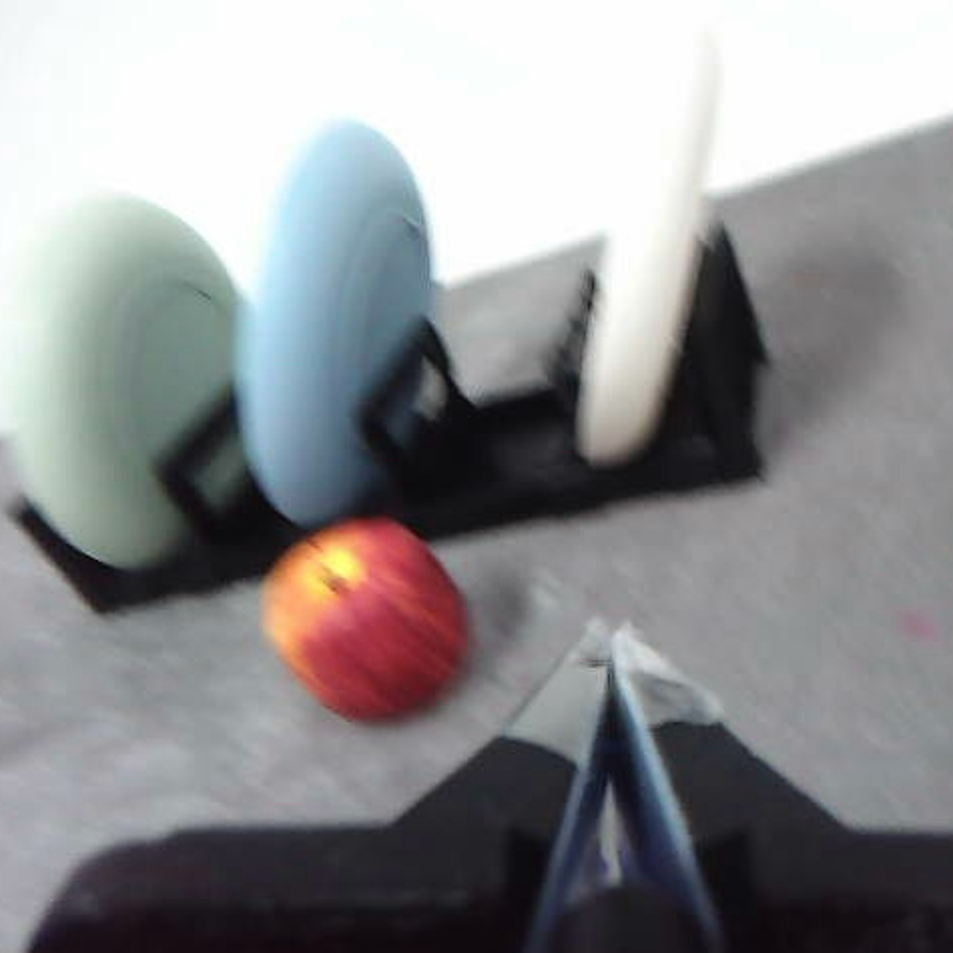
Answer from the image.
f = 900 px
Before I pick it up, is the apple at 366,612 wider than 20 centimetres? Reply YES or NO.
NO.
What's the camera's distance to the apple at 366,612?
Roughly 330 millimetres from the viewpoint.
